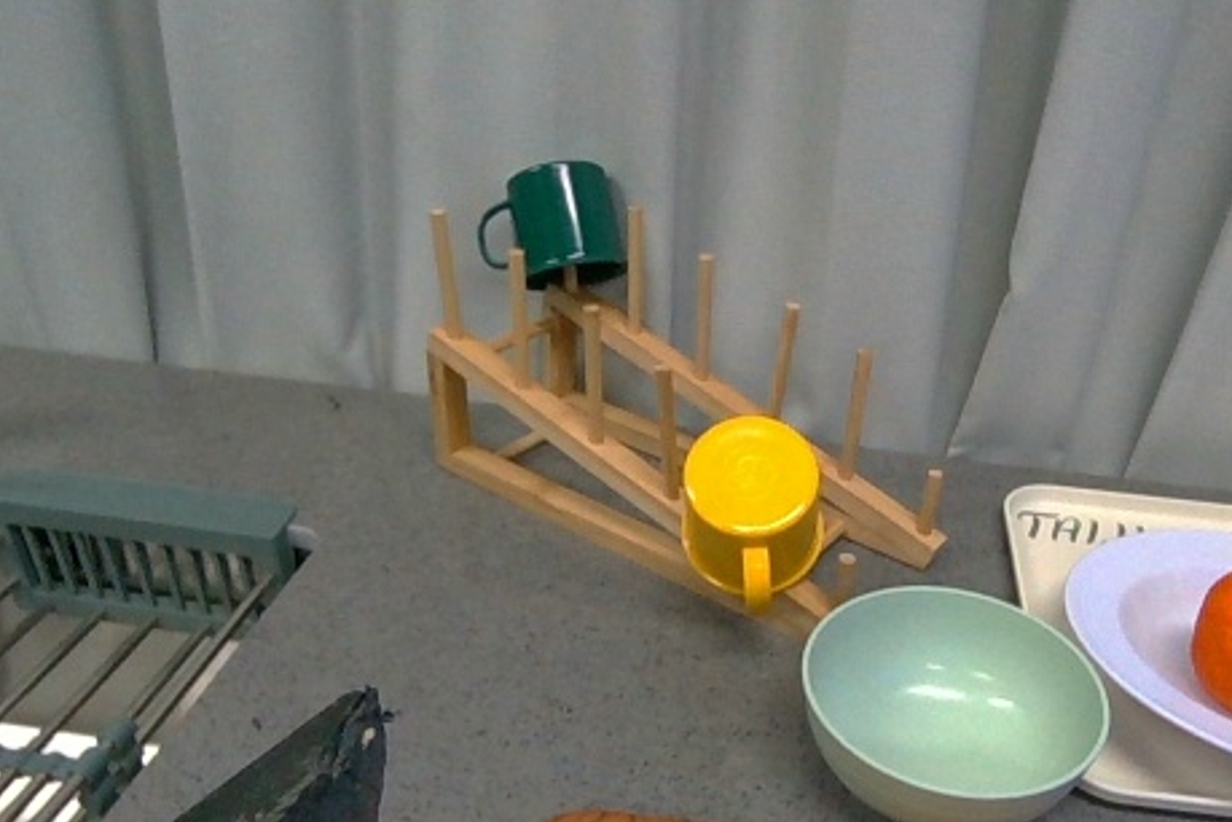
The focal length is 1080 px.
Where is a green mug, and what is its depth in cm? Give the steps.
Pixel: (556, 205)
Edges: (543, 165), (554, 277)
Apparent size = √((554 − 543)² + (277 − 165)²) = 113 px
Real size ≈ 7.3 cm
Depth = focal length × real size / apparent size = 1080 × 7.3 / 113 = 69.8 cm
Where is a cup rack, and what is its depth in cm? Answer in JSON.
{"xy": [565, 366], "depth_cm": 74.7}
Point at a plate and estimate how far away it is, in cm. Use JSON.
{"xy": [1136, 589], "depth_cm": 62.6}
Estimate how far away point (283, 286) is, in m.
0.779
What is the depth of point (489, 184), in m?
0.721
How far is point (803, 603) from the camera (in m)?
0.585
